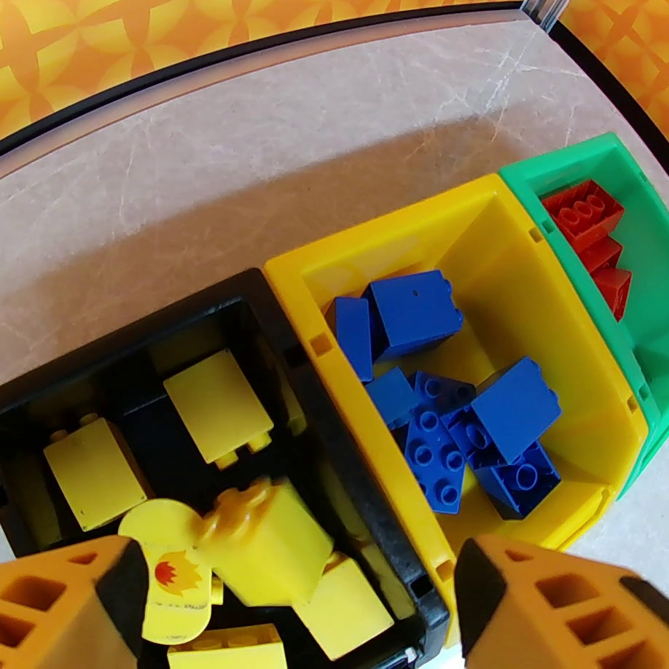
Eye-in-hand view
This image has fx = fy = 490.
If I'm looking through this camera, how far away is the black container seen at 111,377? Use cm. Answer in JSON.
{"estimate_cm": 16.3}
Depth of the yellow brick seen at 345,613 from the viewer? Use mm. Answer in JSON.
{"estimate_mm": 166}
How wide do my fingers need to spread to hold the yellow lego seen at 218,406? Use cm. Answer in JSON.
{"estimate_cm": 3.1}
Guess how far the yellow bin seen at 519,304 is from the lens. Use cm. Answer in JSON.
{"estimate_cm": 21.3}
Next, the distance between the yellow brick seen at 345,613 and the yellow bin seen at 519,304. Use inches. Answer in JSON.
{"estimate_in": 6.2}
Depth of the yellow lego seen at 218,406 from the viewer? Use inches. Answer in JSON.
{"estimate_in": 7.6}
